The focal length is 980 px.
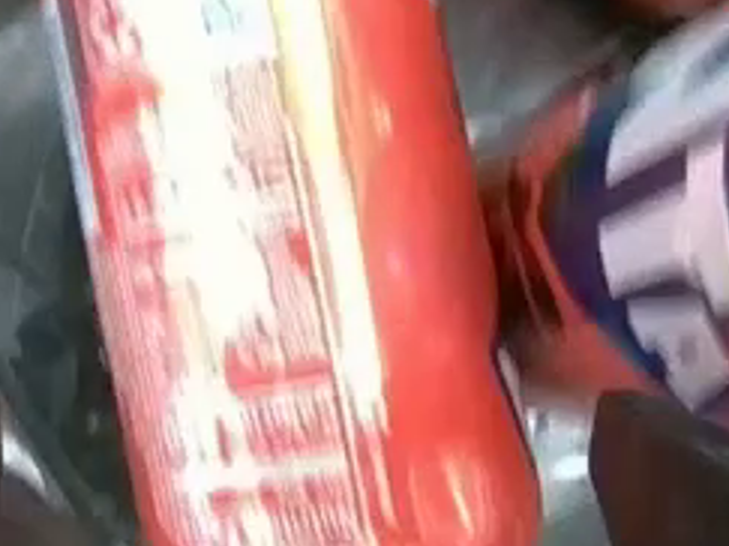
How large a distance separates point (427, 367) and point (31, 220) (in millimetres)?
97

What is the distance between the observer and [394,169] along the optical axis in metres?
0.130

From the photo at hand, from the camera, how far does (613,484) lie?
0.105 m

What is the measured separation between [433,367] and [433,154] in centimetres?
2.9

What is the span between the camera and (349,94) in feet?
0.421

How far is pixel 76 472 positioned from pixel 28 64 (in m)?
0.083

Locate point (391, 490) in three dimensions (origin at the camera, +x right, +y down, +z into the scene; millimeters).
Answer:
(3, 28, 126)

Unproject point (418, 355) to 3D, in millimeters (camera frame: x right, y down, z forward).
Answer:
(6, 11, 129)

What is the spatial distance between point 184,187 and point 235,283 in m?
0.014

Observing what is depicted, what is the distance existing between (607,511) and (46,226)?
12.5 centimetres

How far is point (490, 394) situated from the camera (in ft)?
0.446

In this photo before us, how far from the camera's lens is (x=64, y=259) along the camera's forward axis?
0.188 metres

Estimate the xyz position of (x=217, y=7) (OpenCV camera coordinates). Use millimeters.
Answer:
(-19, -35, 125)

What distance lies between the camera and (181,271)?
12.6cm

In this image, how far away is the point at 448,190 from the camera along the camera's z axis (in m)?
0.136

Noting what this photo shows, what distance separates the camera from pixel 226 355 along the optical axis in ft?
0.411

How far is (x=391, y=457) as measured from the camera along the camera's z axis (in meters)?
0.127
